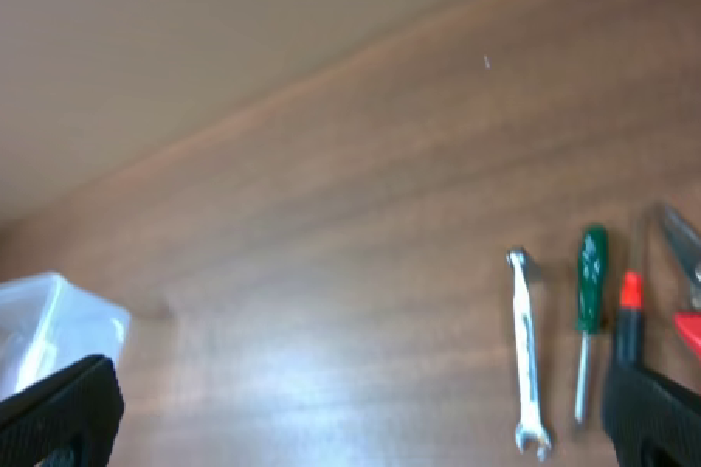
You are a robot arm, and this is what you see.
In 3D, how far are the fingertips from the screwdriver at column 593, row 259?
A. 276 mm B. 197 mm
A.
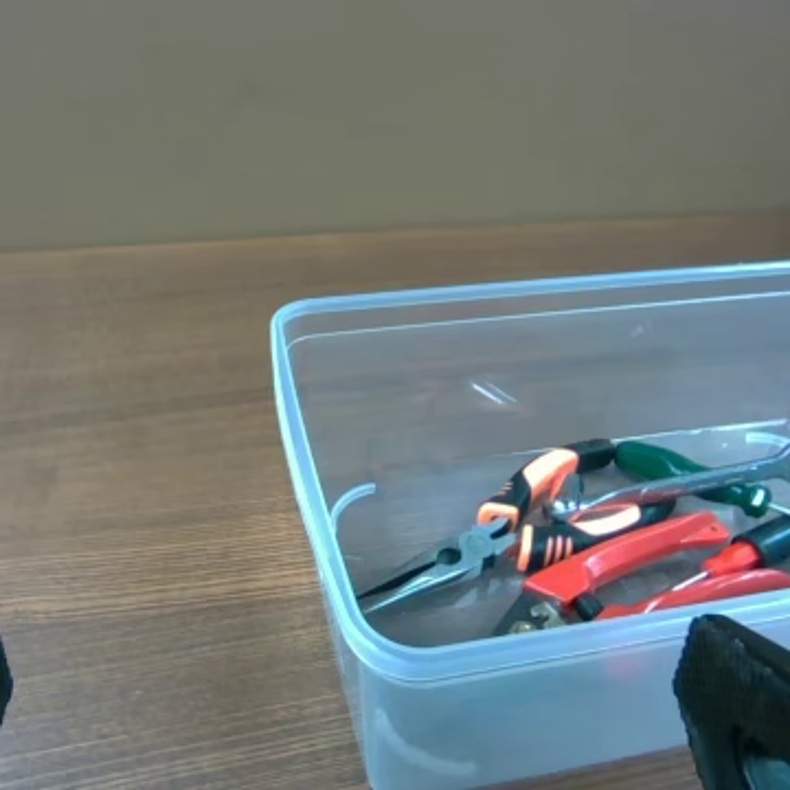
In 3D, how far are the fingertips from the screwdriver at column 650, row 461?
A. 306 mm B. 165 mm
A.
